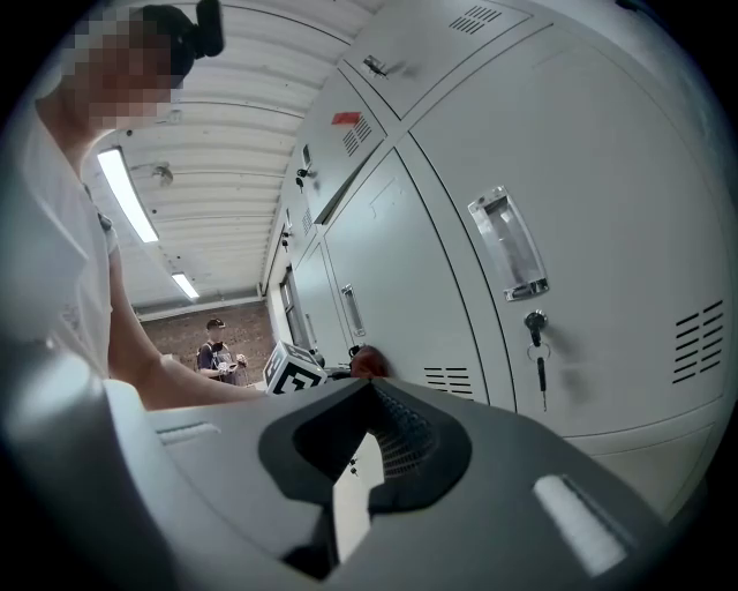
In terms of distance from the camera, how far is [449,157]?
0.161 meters

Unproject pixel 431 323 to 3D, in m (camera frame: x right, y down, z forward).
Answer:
(0.078, 0.040, 0.216)

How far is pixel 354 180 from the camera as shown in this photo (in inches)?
11.54

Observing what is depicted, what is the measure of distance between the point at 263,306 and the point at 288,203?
13.674 ft

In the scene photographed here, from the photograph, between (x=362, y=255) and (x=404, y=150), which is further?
(x=362, y=255)

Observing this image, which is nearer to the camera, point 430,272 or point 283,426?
point 283,426

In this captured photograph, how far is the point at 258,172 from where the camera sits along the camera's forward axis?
1.407 m

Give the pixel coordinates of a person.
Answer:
[213,346]

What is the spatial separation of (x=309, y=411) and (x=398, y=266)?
21.4 centimetres

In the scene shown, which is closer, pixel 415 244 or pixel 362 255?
pixel 415 244

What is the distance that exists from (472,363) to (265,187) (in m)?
2.338

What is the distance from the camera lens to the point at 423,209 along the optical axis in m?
0.200

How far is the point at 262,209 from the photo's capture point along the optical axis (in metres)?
1.917

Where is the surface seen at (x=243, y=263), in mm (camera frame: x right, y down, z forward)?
(-2443, -559, 2898)

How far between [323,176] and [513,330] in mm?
448

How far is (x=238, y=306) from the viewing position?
3.598 metres

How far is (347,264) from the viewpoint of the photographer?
348mm

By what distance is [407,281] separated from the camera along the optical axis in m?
0.237
